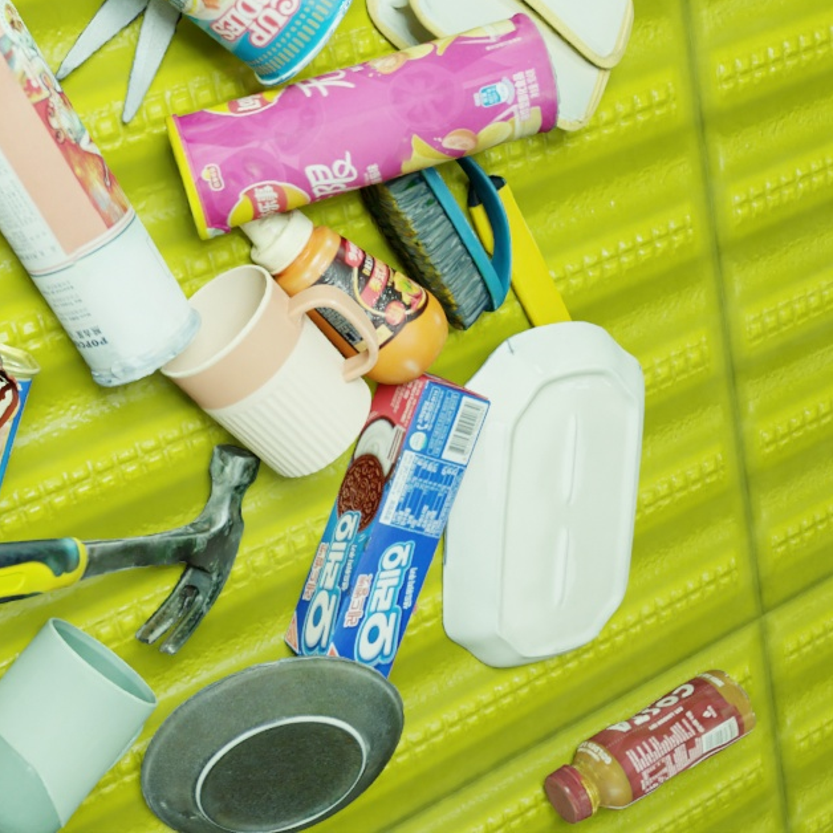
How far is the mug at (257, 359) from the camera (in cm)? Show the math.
Edge pixels: (197, 290), (361, 431)
True size parallel to the image plane ≈ 12.7 cm
Size in the image = √((361 - 197)² + (431 - 290)²) = 216 px
Focal length ≈ 1220 px
Distance from the camera = focal length × true size / size in the image = 1220 × 12.7 / 216 = 71.7 cm
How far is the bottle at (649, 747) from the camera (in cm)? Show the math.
Edge pixels: (551, 806), (743, 690)
True size parallel to the image plane ≈ 17.6 cm
Size in the image = √((743 - 551)² + (806 - 690)²) = 224 px
Distance from the camera = focal length × true size / size in the image = 1220 × 17.6 / 224 = 95.9 cm
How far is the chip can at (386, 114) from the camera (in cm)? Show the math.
Edge pixels: (182, 181), (551, 61)
True size parallel to the image plane ≈ 21.8 cm
Size in the image = √((551 - 182)² + (181 - 61)²) = 388 px
Distance from the camera = focal length × true size / size in the image = 1220 × 21.8 / 388 = 68.5 cm
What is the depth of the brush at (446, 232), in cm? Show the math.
Edge pixels: (415, 171), (499, 307)
True size parallel to the image plane ≈ 10.1 cm
Size in the image = √((499 - 415)² + (307 - 171)²) = 160 px
Distance from the camera = focal length × true size / size in the image = 1220 × 10.1 / 160 = 77.0 cm
